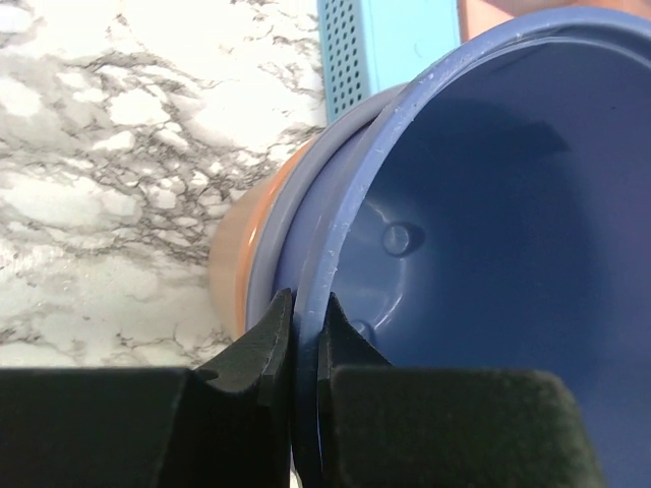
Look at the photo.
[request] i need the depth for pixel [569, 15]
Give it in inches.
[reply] 5.3
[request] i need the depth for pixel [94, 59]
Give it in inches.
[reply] 15.7
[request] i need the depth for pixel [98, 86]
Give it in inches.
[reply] 15.7
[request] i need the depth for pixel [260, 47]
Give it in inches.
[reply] 19.8
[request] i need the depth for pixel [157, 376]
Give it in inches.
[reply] 1.3
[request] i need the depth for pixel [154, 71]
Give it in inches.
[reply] 16.9
